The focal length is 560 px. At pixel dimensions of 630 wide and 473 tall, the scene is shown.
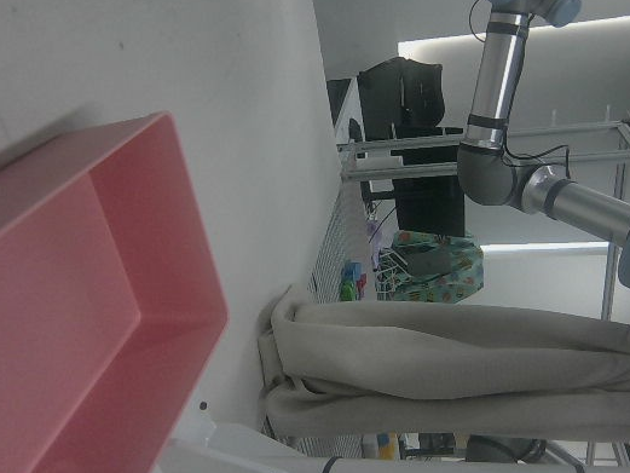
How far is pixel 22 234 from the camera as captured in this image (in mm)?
469

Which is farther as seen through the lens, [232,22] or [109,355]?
[232,22]

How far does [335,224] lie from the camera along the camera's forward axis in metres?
1.647

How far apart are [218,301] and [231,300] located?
0.276 m

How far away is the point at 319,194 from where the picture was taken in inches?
58.26

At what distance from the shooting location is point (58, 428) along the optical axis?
50.3 cm

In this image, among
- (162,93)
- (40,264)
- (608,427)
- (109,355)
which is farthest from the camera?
(608,427)

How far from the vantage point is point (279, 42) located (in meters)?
1.182

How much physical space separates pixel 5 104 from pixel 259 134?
60.3 centimetres

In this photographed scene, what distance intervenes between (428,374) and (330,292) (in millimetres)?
658

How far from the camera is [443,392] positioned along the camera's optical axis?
0.918m

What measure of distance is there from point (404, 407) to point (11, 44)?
76.8 centimetres

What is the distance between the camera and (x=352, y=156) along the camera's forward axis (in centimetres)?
196.6

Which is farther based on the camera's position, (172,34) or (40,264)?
(172,34)

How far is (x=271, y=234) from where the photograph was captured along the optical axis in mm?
1082

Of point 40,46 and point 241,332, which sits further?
point 241,332

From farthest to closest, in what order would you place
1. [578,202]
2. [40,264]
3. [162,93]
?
[578,202] → [162,93] → [40,264]

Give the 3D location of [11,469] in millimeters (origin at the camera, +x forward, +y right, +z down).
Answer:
(450, -235, 181)

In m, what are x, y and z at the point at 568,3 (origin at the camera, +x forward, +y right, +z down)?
(1.094, 0.515, -0.474)

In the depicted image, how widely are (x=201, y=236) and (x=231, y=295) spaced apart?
1.084 feet

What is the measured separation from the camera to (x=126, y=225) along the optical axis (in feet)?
1.884

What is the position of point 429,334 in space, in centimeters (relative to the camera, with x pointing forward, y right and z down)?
(98.0, 20.2, 17.2)

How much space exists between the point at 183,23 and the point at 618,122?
155.0 centimetres
